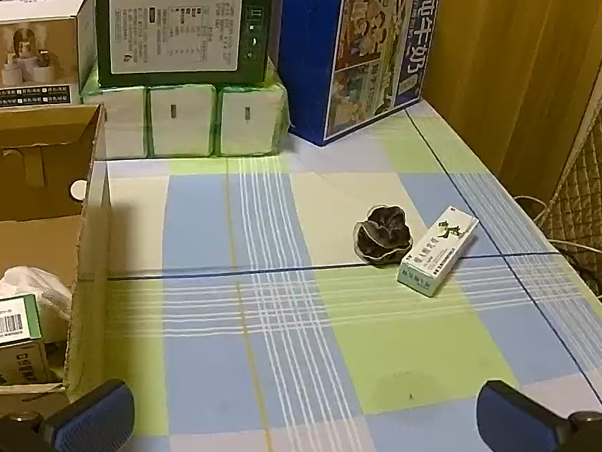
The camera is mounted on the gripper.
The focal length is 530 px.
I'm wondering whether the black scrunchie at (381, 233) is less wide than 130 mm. yes
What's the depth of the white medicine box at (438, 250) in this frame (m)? 0.522 m
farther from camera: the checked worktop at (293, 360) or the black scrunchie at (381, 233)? the black scrunchie
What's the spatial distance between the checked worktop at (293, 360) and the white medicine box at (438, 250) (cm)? 19.4 cm
